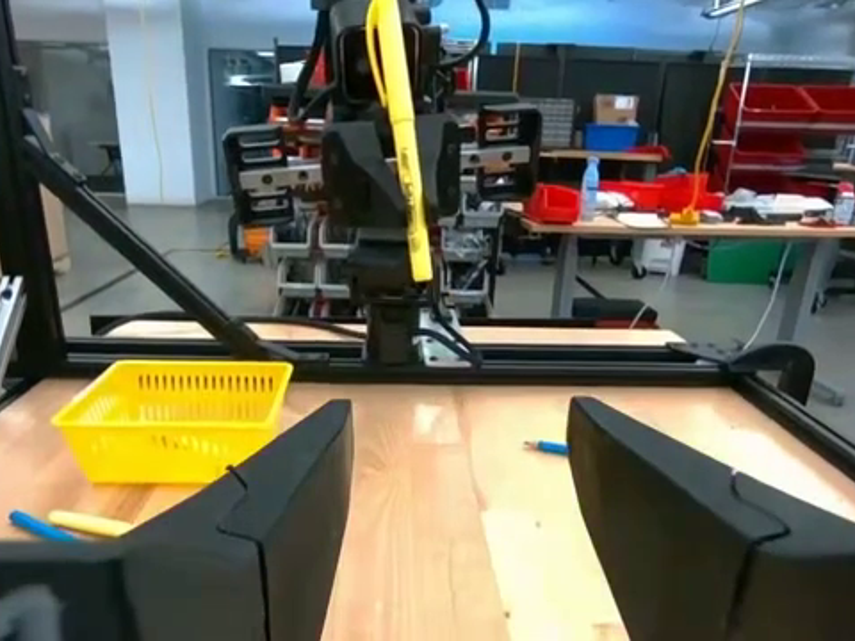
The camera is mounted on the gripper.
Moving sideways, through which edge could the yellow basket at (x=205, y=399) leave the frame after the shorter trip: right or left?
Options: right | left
left

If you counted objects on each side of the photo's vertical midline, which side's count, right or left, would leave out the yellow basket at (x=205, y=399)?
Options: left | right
right

